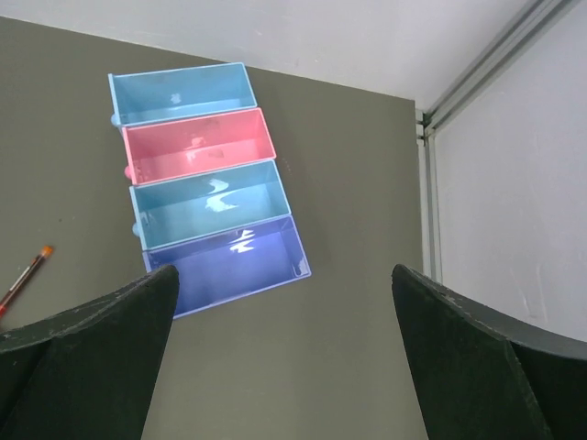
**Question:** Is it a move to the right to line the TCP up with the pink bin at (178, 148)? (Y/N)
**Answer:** N

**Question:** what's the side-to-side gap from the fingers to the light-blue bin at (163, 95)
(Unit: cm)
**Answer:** I need to move sideways to line up with the light-blue bin at (163, 95), and the move is 17.1 cm to the left.

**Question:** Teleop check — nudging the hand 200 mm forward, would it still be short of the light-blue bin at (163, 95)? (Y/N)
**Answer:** Y

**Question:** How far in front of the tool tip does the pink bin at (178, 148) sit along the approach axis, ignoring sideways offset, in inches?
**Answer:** For the fingertips to be even with the pink bin at (178, 148), the arm must advance 12.1 in.

